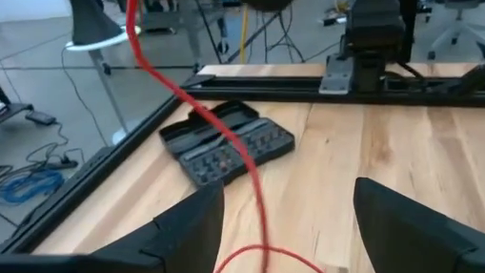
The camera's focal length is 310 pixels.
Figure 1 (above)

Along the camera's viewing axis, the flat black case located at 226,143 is 46.7 cm out.
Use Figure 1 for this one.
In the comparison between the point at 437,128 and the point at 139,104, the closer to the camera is the point at 437,128.
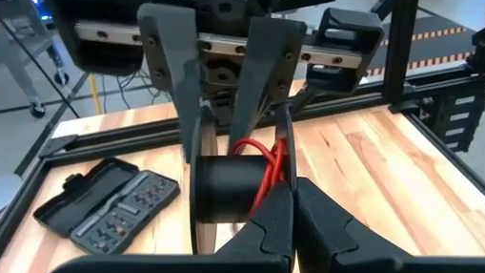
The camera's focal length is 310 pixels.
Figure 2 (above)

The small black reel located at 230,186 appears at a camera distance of 12.1 cm.
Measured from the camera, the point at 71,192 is 55.2 cm away.
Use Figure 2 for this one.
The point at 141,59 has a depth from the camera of 21.1 cm.
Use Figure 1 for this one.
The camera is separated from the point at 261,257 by 31.9 cm.
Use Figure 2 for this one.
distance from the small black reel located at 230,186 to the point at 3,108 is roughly 318.0 cm
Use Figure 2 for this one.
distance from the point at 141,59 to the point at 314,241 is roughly 17.9 cm
